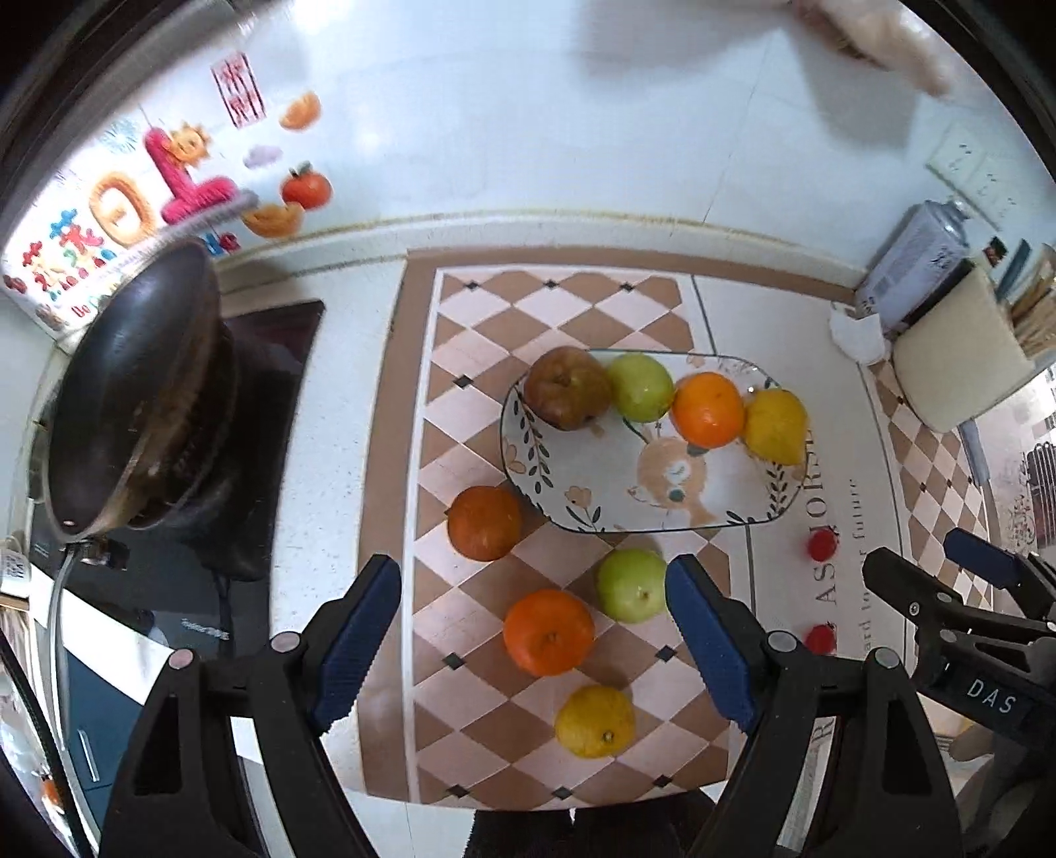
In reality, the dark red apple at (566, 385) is 6 cm wide.
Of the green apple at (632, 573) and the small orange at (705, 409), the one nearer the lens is the green apple.
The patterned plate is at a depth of 32 cm.
